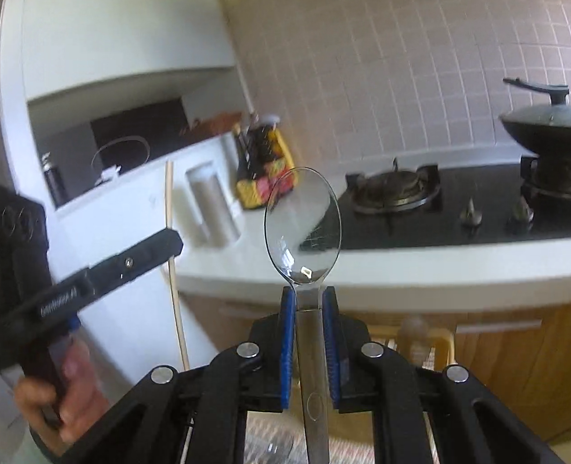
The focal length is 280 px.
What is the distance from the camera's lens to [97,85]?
1.658ft

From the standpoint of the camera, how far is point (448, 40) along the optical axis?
1.837ft

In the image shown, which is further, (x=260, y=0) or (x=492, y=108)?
(x=260, y=0)

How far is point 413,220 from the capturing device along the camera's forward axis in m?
0.481

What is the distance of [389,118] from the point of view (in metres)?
0.779

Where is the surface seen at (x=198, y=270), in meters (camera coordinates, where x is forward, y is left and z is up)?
(0.589, 0.194, -0.086)

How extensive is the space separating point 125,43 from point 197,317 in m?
0.780

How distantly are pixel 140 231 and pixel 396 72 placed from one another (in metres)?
0.839

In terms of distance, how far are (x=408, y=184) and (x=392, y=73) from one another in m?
0.409

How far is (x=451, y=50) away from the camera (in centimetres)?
57.3

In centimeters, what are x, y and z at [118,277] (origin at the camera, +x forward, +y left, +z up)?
(15.1, 10.7, -2.8)

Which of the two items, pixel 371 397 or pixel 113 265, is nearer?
pixel 371 397

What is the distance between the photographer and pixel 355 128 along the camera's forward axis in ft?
2.774

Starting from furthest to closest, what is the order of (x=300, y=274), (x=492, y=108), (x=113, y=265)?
1. (x=492, y=108)
2. (x=113, y=265)
3. (x=300, y=274)

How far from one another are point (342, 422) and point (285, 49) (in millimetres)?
1014

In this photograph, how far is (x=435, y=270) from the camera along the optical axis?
1.111 ft

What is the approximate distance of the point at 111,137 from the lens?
2.687 ft

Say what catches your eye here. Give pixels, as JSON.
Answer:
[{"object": "spoon", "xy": [304, 226]}]
